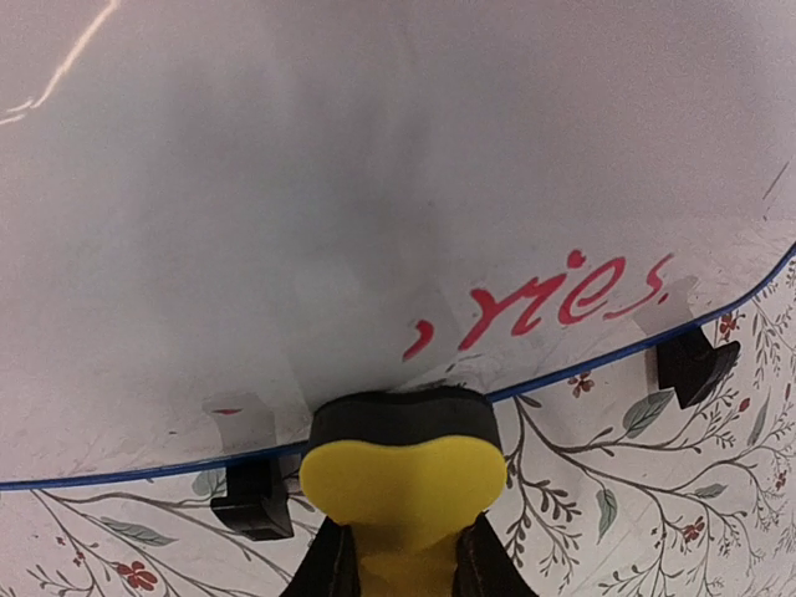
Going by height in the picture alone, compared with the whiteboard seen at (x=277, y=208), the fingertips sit lower.
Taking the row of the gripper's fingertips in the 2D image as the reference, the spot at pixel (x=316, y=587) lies below it.
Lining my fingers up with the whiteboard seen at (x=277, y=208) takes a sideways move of 0.6 in to the left.
